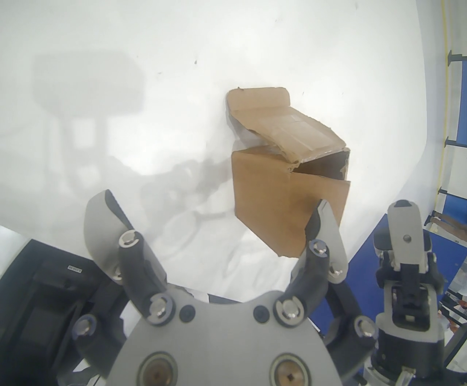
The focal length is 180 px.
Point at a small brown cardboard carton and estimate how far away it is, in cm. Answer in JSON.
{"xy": [281, 180], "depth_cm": 13.1}
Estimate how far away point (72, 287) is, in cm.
48.8
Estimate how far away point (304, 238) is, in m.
0.134
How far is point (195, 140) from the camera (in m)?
0.164
